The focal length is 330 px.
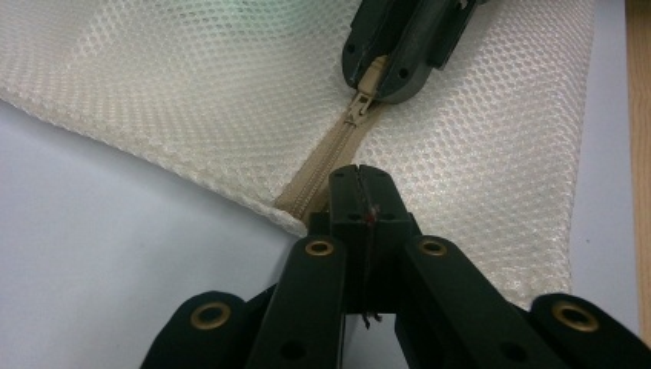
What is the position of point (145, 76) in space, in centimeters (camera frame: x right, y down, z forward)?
(-7.6, -4.6, 14.0)

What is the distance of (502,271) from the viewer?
0.090m

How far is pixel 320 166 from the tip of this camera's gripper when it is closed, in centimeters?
1.5

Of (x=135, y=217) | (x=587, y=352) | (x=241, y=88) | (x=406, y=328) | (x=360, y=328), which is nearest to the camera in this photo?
(x=587, y=352)

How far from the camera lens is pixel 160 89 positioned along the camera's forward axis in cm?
13.7

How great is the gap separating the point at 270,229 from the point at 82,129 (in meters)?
0.082

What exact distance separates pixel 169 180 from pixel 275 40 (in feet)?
0.259

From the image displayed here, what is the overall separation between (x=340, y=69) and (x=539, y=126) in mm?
81

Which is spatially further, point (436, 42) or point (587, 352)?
point (436, 42)

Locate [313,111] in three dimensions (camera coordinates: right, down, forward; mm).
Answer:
(-5, -29, 132)

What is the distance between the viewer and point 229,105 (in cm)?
13.6

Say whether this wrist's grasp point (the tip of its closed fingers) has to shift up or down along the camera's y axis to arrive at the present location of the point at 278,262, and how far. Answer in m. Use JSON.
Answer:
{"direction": "down", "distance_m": 0.023}

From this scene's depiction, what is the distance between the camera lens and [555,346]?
0.162 feet

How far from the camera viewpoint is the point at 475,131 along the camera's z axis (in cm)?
12.5

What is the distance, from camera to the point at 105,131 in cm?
12.5

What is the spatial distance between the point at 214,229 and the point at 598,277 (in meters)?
0.128

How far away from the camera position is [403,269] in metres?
0.069

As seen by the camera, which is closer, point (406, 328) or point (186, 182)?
point (406, 328)

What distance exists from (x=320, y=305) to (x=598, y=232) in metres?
0.115

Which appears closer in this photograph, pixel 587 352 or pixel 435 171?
pixel 587 352

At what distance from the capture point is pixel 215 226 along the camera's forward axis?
0.373 ft

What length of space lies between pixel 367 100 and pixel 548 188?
7.1 cm

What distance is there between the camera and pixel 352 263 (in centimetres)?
7.5

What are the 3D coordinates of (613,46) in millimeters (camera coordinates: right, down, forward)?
(149, -71, 171)

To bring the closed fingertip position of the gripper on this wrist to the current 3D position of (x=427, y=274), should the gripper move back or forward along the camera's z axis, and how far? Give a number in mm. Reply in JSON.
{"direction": "back", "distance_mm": 51}

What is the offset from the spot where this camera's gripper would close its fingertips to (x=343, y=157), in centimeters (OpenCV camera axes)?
(-0.4, -1.2, 1.0)

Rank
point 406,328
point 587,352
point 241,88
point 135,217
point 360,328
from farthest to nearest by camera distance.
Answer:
point 241,88, point 135,217, point 360,328, point 406,328, point 587,352
